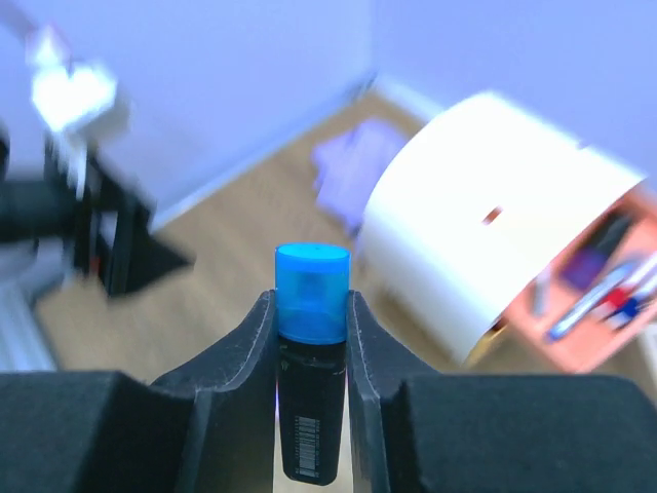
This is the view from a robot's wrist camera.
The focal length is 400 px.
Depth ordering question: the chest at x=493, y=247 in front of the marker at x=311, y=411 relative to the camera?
no
